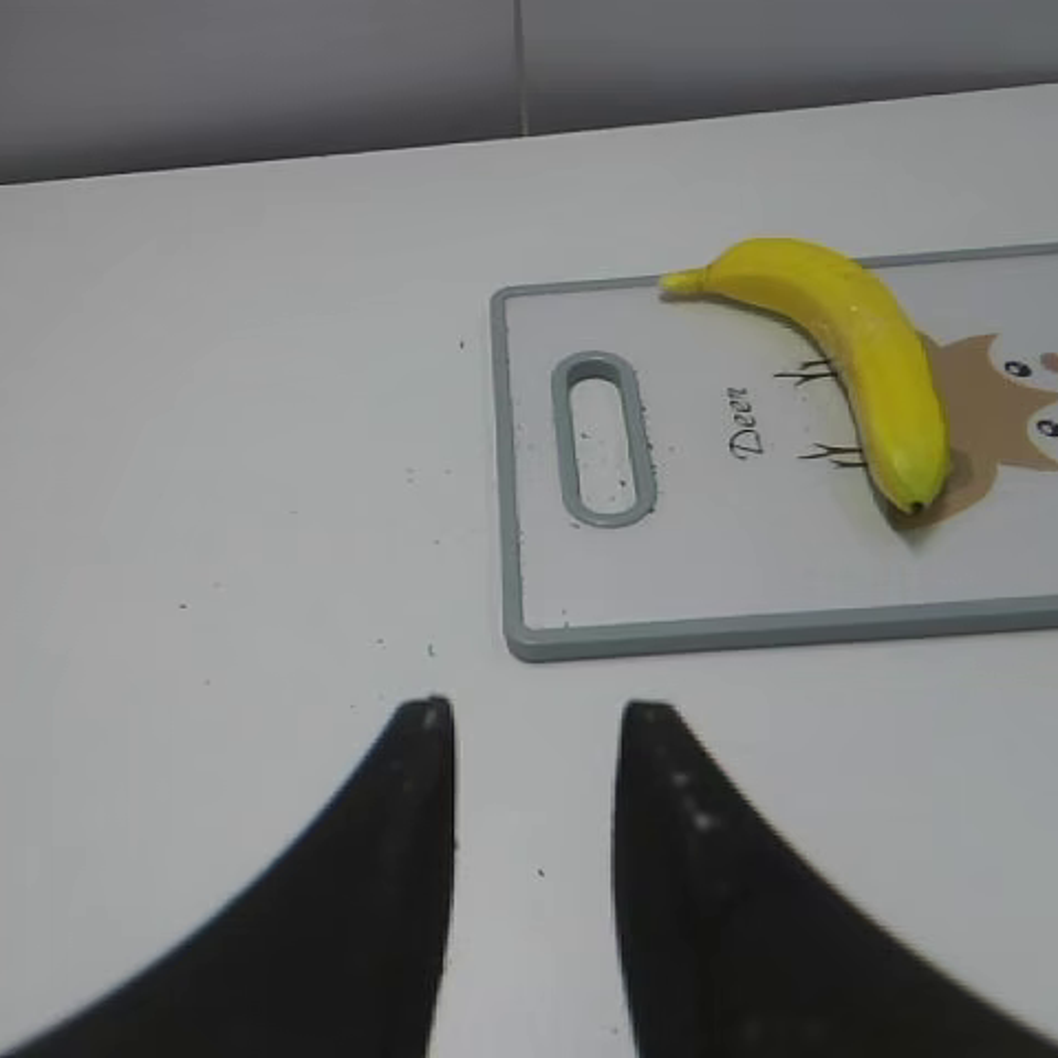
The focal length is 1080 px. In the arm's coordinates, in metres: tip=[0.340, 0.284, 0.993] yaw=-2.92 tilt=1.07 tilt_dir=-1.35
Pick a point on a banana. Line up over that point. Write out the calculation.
Banana: at (810, 285)
Spot straight below the gripper: below the picture
Error right in the picture ≈ 0.130 m
Error up in the picture ≈ 0.346 m
Picture right, in the arm's axes = (cos(yaw), sin(yaw)) = (cos(-2.92), sin(-2.92)) = (-0.976, -0.220)
Picture up, in the arm's axes = (-sin(yaw), cos(yaw)) = (0.220, -0.976)
Move = error right × picture right + error up × picture up = 0.130 × (-0.976, -0.220) + 0.346 × (0.220, -0.976) = (-0.051, -0.366) m
New position = tip + move = (0.340, 0.284) + (-0.051, -0.366) = (0.289, -0.082) m
Distance to move = √((-0.051)² + (-0.366)²) = 0.370 m
Already lined up (within 0.02 m)? 0.370 ≥ 0.02, so no
